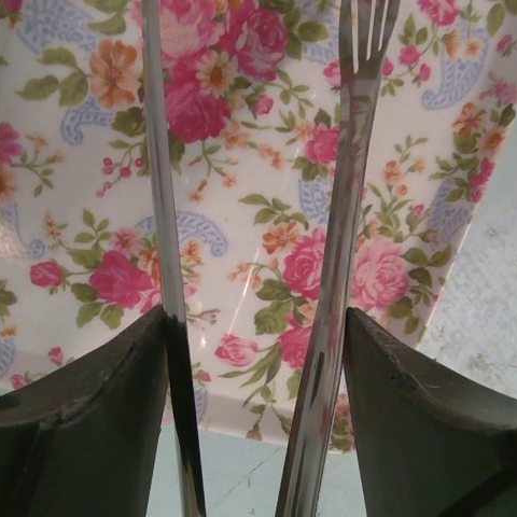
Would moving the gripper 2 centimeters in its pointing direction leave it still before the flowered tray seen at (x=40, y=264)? yes
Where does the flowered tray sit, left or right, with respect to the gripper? left
